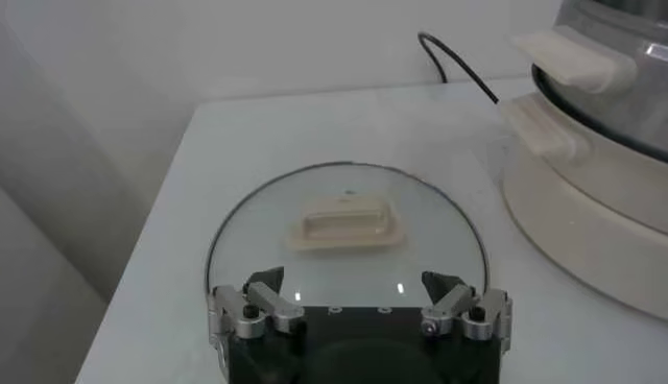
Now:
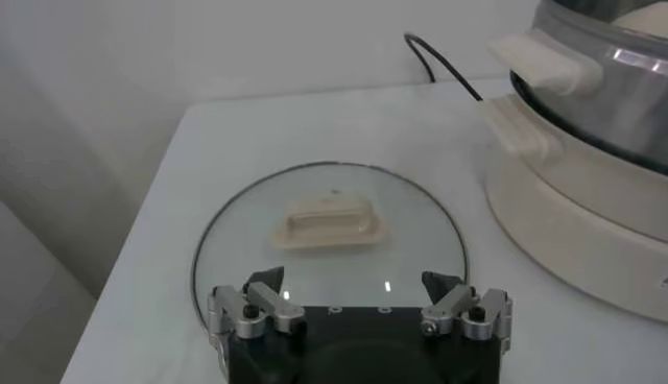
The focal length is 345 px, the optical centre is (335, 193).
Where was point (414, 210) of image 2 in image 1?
[431, 211]
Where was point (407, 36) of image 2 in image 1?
[421, 35]
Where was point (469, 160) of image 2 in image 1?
[485, 160]
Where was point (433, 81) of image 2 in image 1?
[445, 82]
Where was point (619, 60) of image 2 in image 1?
[653, 55]
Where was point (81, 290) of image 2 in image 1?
[92, 292]
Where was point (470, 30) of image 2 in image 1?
[484, 30]
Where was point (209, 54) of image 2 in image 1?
[220, 53]
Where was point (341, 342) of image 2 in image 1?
on the gripper
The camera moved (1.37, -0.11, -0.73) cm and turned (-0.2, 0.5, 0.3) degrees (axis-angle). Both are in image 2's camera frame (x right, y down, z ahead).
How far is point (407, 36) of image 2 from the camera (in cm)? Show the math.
Match in image 1: (421, 35)
Lens distortion: small
With the camera's turn undone = (421, 35) rotated by (0.2, -0.5, -0.3) degrees = (417, 33)
Shift in x = 417 - 407 = 10 px
Pixels from centre = 417 - 335 = 82 px
Depth = (focal length * move right - pixels from centre * move ahead) / shift = (345 * 1.37 - 82 * (-0.73)) / 10 = (472.65 - (-59.86)) / 10 = 532.51 / 10 = 53.3 cm
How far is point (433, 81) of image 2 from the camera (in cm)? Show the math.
Match in image 1: (445, 82)
Lens distortion: small
With the camera's turn undone = (445, 82) rotated by (0.2, -0.5, -0.3) degrees = (441, 80)
Shift in x = 441 - 433 = 8 px, too small to triangulate
Depth by eye ≈ 63.4 cm
